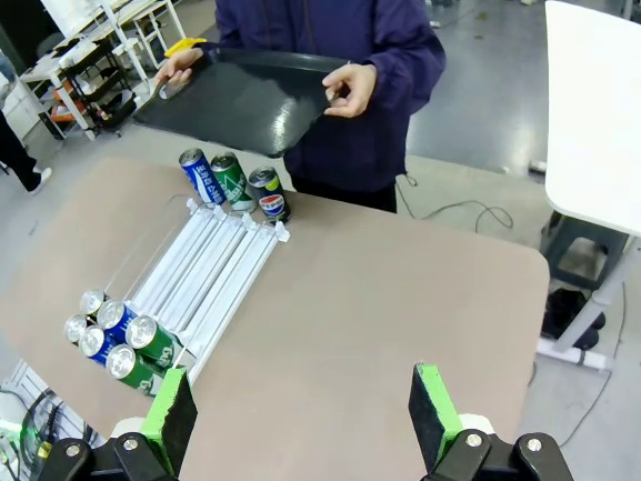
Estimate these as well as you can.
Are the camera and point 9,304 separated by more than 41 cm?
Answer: yes
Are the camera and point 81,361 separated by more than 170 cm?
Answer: no
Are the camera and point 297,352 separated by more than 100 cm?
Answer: no
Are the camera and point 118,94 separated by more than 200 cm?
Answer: yes
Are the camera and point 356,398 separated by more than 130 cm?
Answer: no
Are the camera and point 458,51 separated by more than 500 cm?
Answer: no
